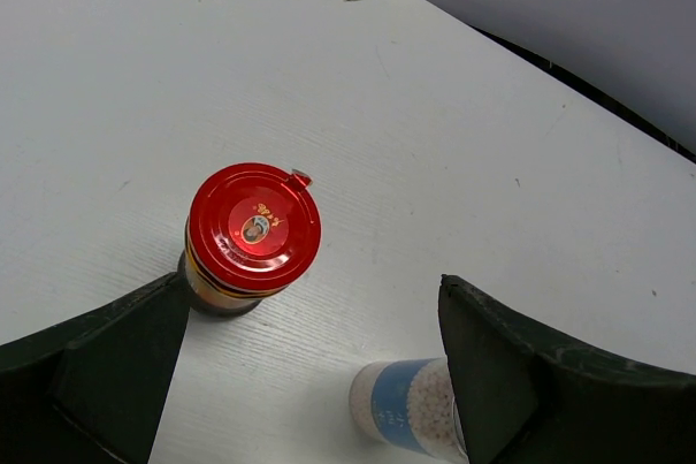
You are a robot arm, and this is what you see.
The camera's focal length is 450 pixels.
gripper lateral delta to the blue-labelled shaker at 411,408 (inches; count right as positive)	2.1
the red-capped jar at 252,226 ahead of fingertips along the tool axis (inches)	2.4
approach-axis distance from the jaw tips to the blue-labelled shaker at 411,408 (inches)	0.2
the red-capped jar at 252,226 offset left or right of the jaws (inches; positive means right)	-1.2
